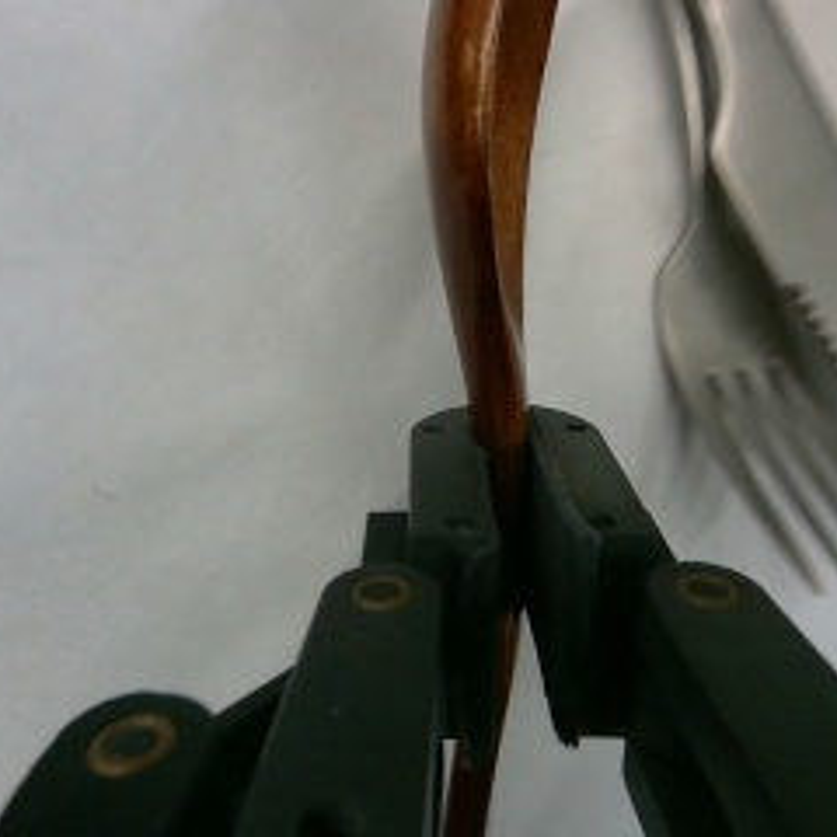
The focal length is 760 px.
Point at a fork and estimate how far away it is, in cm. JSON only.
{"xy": [775, 416], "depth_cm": 13.0}
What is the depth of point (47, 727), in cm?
11.3
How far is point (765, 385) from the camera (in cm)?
13.0
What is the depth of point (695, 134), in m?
0.133
